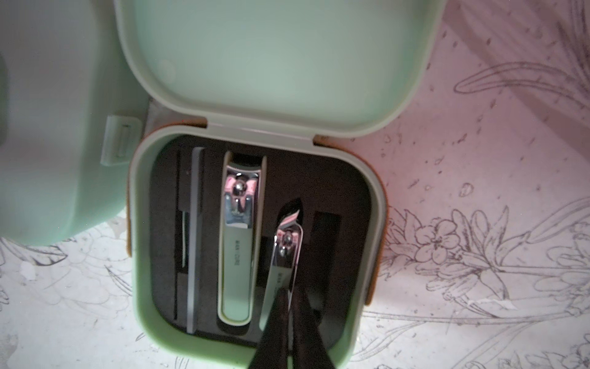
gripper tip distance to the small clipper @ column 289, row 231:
3.0 cm
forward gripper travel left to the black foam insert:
1.6 cm
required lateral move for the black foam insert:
Right
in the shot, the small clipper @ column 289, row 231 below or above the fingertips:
Above
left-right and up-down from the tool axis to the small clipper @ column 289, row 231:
Left: 0.1 cm, up: 2.8 cm
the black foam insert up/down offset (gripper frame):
Up: 5.0 cm
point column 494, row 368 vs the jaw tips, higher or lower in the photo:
Lower
